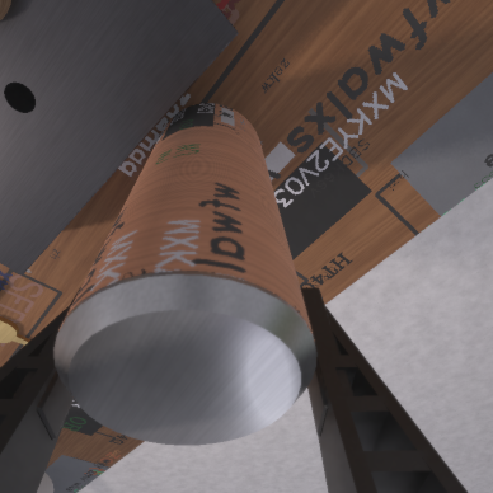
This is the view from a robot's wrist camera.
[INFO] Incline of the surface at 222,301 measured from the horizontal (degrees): 45
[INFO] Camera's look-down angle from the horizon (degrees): 55
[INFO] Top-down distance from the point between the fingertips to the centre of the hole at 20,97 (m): 0.081
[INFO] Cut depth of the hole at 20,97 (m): 0.012
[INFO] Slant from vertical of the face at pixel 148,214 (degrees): 0
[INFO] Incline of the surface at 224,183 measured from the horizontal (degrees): 90
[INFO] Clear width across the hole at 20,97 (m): 0.010
